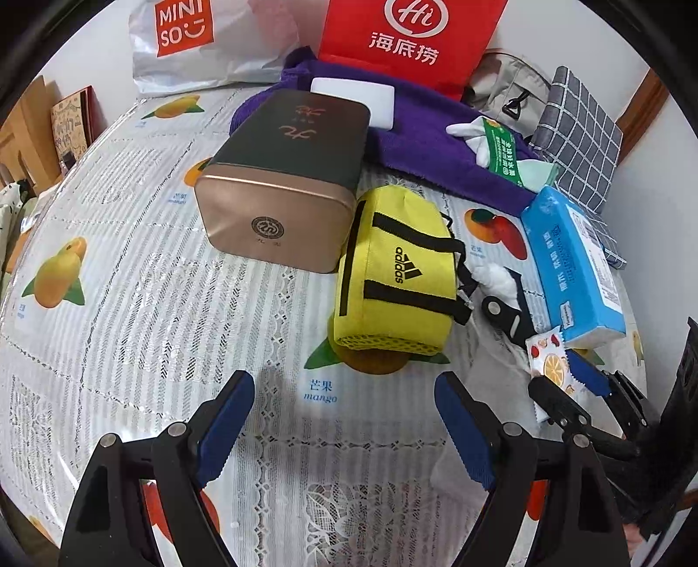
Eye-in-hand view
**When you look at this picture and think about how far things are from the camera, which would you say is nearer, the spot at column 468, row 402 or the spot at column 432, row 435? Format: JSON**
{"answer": "spot at column 468, row 402"}

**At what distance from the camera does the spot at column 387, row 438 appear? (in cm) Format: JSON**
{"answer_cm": 13}

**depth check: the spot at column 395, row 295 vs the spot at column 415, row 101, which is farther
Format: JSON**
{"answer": "spot at column 415, row 101"}

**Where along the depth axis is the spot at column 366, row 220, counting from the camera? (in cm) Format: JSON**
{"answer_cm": 15}

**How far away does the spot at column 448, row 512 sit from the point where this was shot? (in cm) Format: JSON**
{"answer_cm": 12}

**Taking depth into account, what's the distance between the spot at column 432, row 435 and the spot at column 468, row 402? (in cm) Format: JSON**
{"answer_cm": 6}

